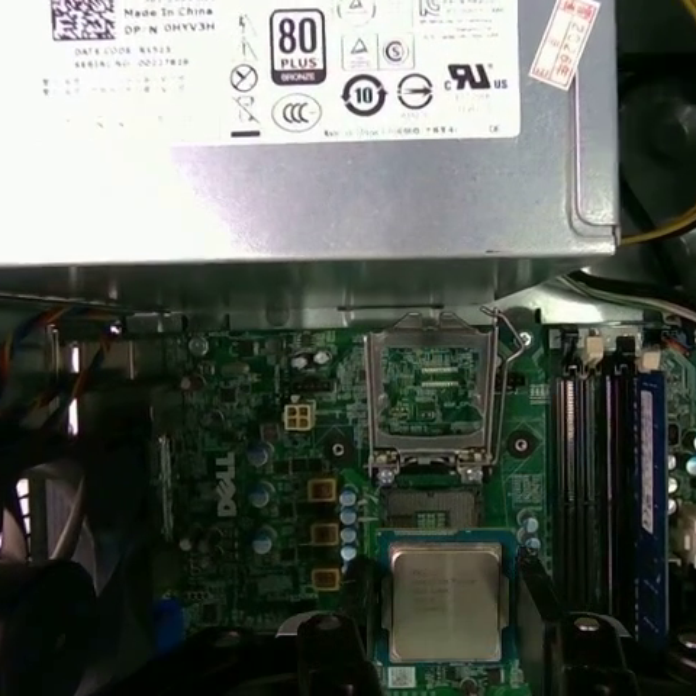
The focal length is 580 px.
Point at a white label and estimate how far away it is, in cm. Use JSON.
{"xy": [573, 42], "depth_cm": 9.2}
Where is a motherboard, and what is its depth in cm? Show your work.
Pixel: (395, 448)
Endpoints: (157, 495), (565, 510)
Span in pixels = √((565 − 157)² + (510 − 495)²) = 408 px
Physical span ≈ 16.8 cm
Distance = focal length × physical span ÷ span in pixels = 580 × 16.8 ÷ 408 = 23.9 cm
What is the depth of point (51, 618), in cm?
13.6
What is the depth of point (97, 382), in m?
0.200
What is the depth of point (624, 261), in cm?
24.6
